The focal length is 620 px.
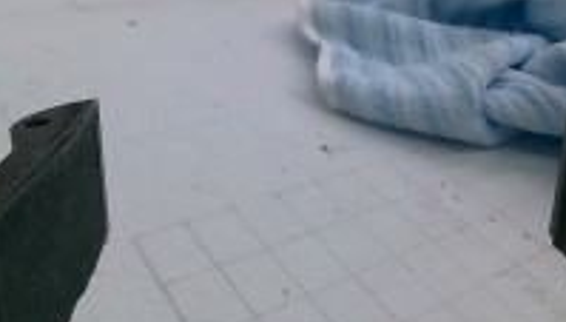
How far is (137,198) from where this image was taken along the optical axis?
23.1 cm

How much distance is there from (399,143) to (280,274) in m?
0.108

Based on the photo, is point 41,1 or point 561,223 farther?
point 41,1

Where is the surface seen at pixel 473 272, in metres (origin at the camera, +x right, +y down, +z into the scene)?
(0.068, 0.039, 0.225)

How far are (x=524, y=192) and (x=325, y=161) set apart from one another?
0.088 m

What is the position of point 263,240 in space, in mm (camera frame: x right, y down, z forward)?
(-7, 28, 222)

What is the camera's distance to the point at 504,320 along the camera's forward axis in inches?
8.16

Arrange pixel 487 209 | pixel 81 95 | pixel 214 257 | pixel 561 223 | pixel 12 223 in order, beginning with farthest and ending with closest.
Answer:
pixel 81 95
pixel 487 209
pixel 214 257
pixel 561 223
pixel 12 223

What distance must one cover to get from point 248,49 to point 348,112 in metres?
0.080

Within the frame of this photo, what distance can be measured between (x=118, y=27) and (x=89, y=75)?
0.062 m

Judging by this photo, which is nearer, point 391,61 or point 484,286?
point 484,286

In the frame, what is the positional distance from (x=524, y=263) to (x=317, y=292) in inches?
3.26

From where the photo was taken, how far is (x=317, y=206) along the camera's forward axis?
24.2cm

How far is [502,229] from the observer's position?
0.248 metres

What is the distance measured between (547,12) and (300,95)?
0.157 metres

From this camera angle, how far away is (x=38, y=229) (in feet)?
0.256

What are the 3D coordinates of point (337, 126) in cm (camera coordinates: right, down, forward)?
(2.5, -1.7, 29.5)

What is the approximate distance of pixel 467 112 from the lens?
292 mm

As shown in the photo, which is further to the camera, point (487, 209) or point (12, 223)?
point (487, 209)

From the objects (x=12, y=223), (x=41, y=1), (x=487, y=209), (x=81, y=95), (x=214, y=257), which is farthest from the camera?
(x=41, y=1)

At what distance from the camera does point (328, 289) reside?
0.680 feet

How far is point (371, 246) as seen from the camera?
22.8cm

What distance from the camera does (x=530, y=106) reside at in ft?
0.954
